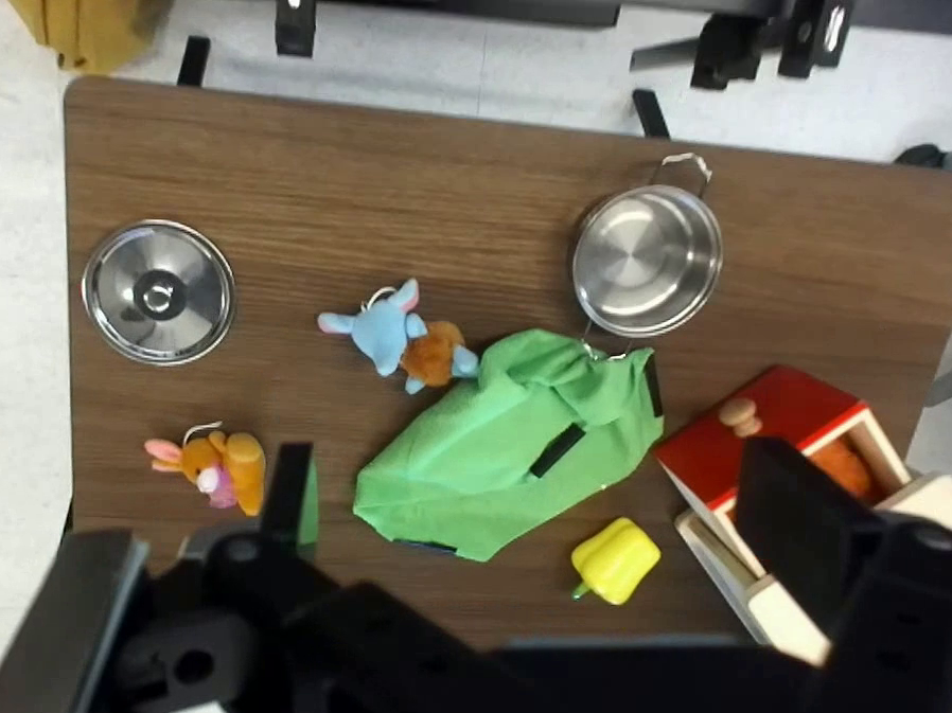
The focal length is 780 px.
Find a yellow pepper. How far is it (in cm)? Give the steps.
Position in the image: (616, 559)
Endpoints: (578, 597), (644, 531)
Apparent size = √((644 - 578)² + (597 - 531)²) = 93 px
Physical size ≈ 7.5 cm
Depth = focal length × physical size / apparent size = 780 × 7.5 / 93 = 62.9 cm
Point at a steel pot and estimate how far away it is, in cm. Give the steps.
Position in the image: (649, 261)
Endpoints: (580, 306), (713, 213)
Apparent size = √((713 - 580)² + (306 - 213)²) = 162 px
Physical size ≈ 10.2 cm
Depth = focal length × physical size / apparent size = 780 × 10.2 / 162 = 49.1 cm
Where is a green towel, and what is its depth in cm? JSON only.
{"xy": [483, 466], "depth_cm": 57.1}
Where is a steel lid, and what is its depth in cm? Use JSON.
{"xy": [157, 290], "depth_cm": 51.2}
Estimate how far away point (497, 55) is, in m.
1.172
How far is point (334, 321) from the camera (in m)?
0.523
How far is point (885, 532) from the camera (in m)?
0.113
